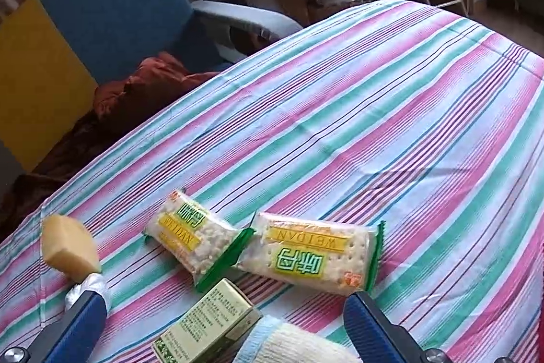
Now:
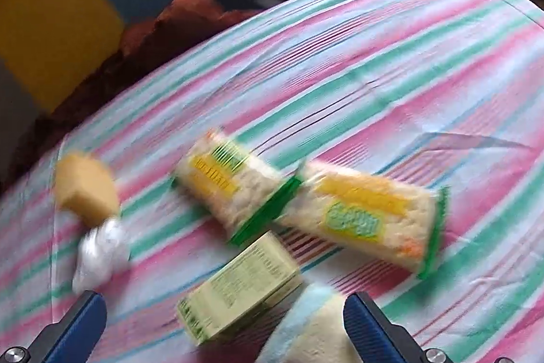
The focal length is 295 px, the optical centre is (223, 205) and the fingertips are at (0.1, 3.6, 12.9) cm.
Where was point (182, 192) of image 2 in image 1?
[155, 246]
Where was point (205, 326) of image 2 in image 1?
[178, 358]
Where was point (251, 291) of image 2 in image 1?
[214, 326]
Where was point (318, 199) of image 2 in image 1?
[269, 246]
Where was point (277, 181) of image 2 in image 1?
[232, 233]
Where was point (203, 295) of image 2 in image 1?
[175, 333]
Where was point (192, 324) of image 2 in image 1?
[167, 358]
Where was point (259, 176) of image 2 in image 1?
[217, 230]
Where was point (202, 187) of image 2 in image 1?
[170, 241]
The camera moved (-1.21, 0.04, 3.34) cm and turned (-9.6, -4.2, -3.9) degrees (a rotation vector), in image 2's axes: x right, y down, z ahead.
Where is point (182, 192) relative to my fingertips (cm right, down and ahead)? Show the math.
Match in image 1: (155, 246)
Lens distortion: small
With the camera's turn undone = (155, 246) rotated by (9.6, 4.2, 3.9) degrees = (177, 192)
Shift in x = 177 - 182 = -5 px, too small to triangulate
Estimated depth ~ 25.3 cm
Right of the camera = (x - centre x) * depth / focal length = (182 - 223) * 25.3 / 295 = -3.5 cm
Down from the camera = (y - centre y) * depth / focal length = (192 - 205) * 25.3 / 295 = -1.1 cm
From the fingertips = (right, down, depth) - fingertips = (-3.5, -1.1, 25.3) - (0.1, 3.6, 12.9) = (-3.6, -4.7, 12.4) cm
If I closed now, would that point be between the fingertips? no
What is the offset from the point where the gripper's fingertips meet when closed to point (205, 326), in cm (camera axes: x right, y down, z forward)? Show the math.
Match in image 1: (178, 358)
Lens distortion: too large to triangulate
Estimated depth ~ 15.8 cm
Right of the camera ~ -1.0 cm
Down from the camera ~ 6.8 cm
From the fingertips = (right, down, depth) - fingertips = (-1.0, 6.8, 15.8) - (0.1, 3.6, 12.9) = (-1.1, 3.2, 2.9) cm
If I closed now, would that point be between the fingertips? no
